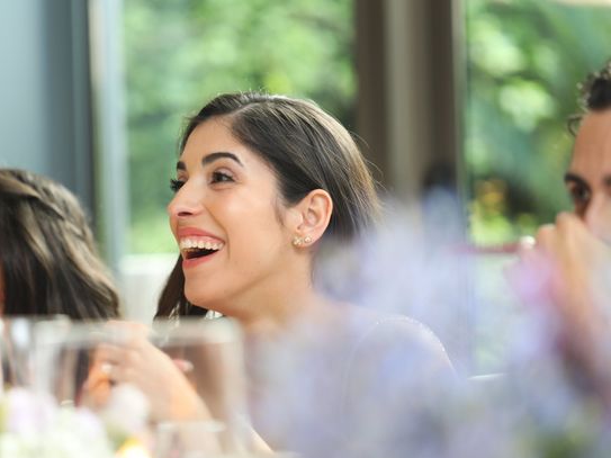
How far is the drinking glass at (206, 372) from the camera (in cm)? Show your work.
Edge pixels: (163, 319), (248, 450)
Actual span ≈ 10.7 cm
Span in the image = √((248 − 163)² + (450 − 319)²) = 156 px
Focal length ≈ 2130 px
Depth = focal length × actual span / span in the image = 2130 × 10.7 / 156 = 146.1 cm
